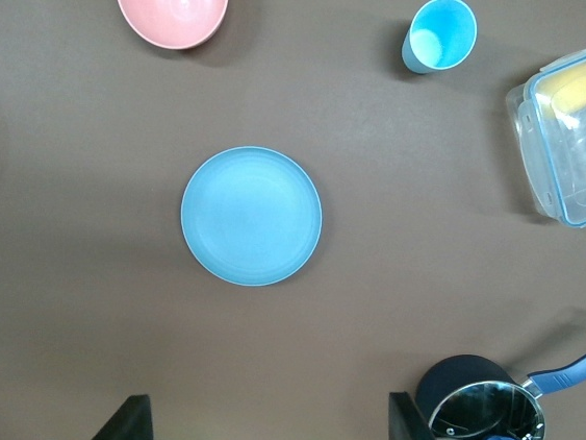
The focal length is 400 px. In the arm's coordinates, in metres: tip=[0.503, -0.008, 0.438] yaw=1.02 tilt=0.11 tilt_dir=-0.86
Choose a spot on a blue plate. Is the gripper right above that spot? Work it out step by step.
Blue plate: pixel (250, 214)
Spot straight below the gripper: (298, 226)
Offset right in the picture ~ -0.069 m
Offset up in the picture ~ 0.017 m
Picture right, in the arm's axes = (cos(yaw), sin(yaw)) = (cos(1.02), sin(1.02)) = (0.523, 0.852)
Picture up, in the arm's axes = (-sin(yaw), cos(yaw)) = (-0.852, 0.523)
Move = offset right * picture right + offset up * picture up = -0.069 * (0.523, 0.852) + 0.017 * (-0.852, 0.523) = (-0.051, -0.050) m
New position = tip + move = (0.503, -0.008) + (-0.051, -0.050) = (0.452, -0.058) m
Distance to move = sqrt((-0.051)**2 + (-0.050)**2) = 0.071 m
Lined up (within 0.02 m)? 0.071 >= 0.02, so no
